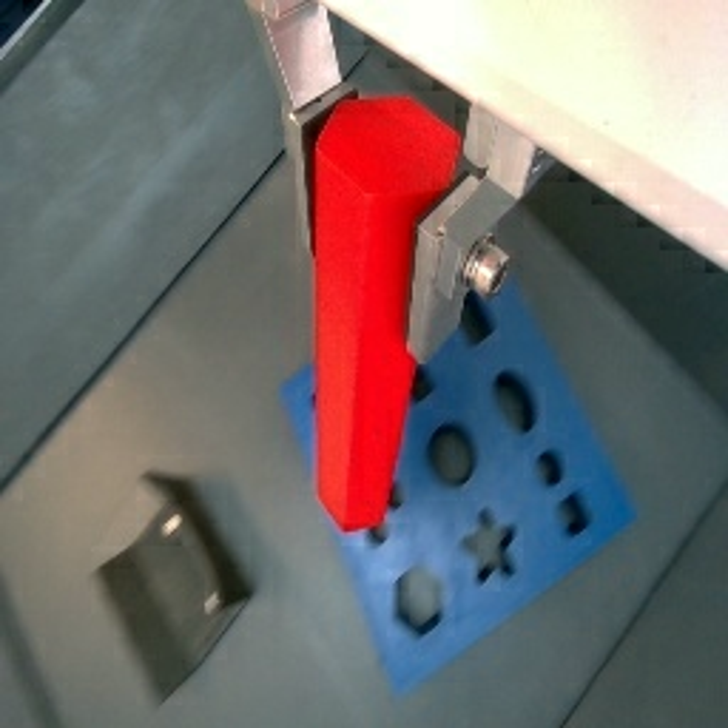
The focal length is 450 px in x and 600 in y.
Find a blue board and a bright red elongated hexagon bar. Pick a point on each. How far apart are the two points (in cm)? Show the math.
Blue board: at (445, 516), depth ≈ 38.2 cm
Bright red elongated hexagon bar: at (379, 166), depth ≈ 12.1 cm
Gap in the image plane ≈ 15.6 cm
Depth gap = 38.2 - 12.1 = 26.1 cm
Straight-line distance = √(gap in the image plane² + depth gap²) = √(15.6² + 26.1²) = 30.4 cm
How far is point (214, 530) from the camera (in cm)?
45.8
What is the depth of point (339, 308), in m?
0.145
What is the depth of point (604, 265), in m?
0.427
